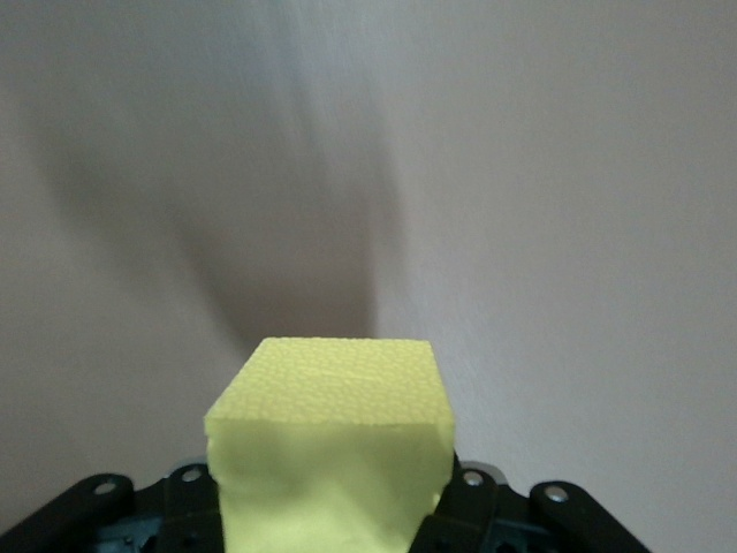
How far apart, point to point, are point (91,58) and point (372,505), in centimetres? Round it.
Best guess: 20 centimetres.
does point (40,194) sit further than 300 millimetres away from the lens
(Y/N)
N
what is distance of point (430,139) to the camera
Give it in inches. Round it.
The depth is 8 inches.
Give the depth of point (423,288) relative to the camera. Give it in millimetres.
That's 214 millimetres.
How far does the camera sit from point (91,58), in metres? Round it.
It's about 0.18 metres away.
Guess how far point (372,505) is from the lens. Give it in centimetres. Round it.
It's about 11 centimetres away.
